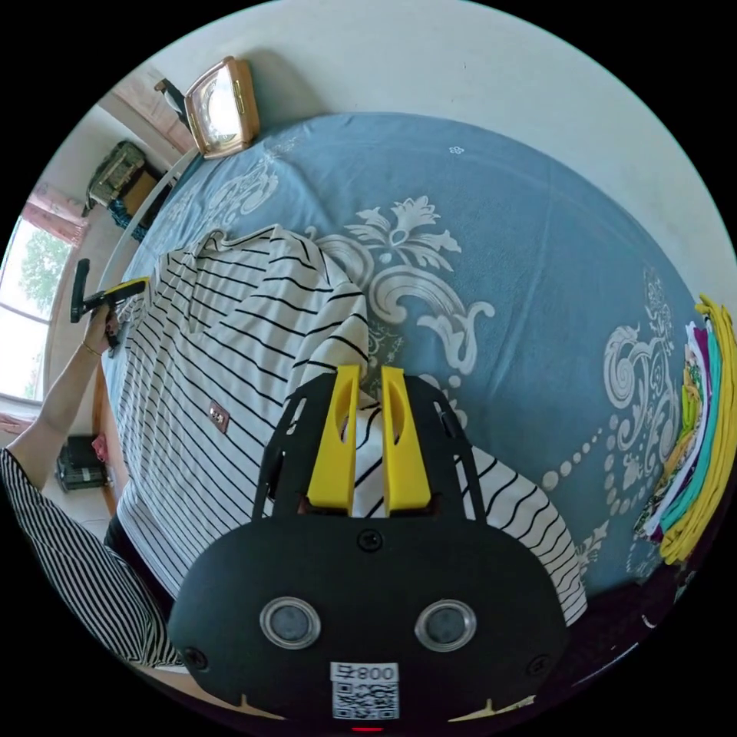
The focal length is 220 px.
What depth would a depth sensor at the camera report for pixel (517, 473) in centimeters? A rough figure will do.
16 centimetres
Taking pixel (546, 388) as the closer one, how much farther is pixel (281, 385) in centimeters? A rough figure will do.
6 centimetres
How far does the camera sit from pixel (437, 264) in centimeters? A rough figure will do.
20 centimetres
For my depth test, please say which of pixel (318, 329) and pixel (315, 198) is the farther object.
pixel (315, 198)
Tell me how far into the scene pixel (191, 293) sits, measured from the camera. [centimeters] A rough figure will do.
29 centimetres
